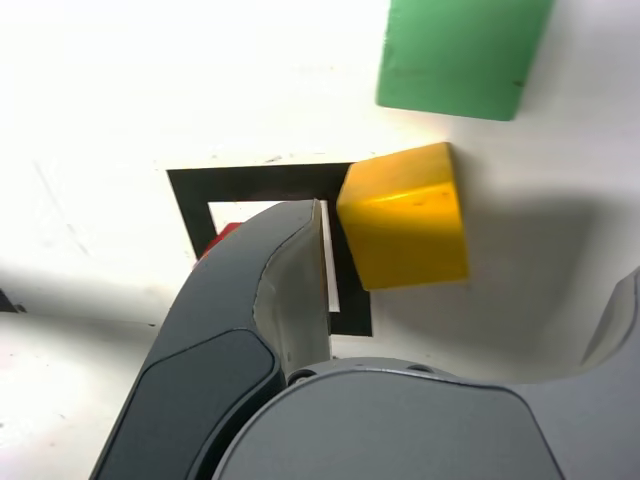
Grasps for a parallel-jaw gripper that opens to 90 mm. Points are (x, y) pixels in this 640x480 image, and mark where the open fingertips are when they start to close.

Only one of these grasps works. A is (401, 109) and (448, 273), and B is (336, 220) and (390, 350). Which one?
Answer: A

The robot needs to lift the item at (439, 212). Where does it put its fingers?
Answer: [[335, 216], [487, 189]]

